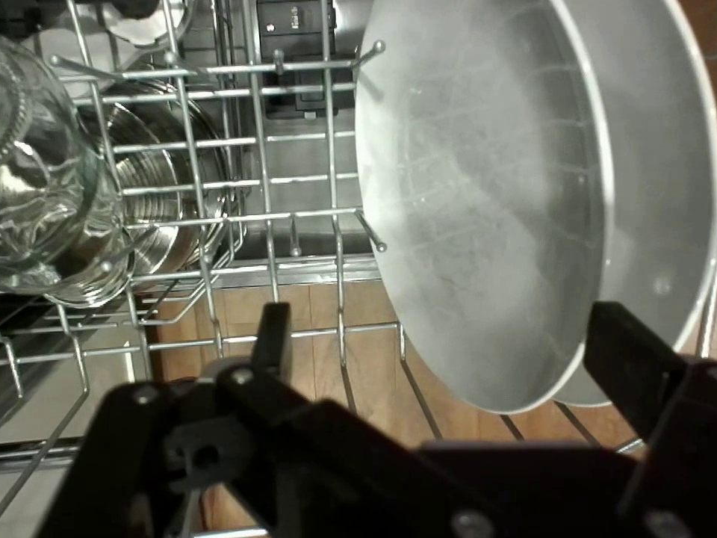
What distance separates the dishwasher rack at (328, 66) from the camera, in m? 0.30
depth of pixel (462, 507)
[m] 0.07
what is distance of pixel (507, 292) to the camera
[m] 0.22
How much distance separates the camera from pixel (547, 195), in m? 0.19
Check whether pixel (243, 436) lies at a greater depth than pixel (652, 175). No
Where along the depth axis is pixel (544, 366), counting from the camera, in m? 0.20
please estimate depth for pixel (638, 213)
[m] 0.17
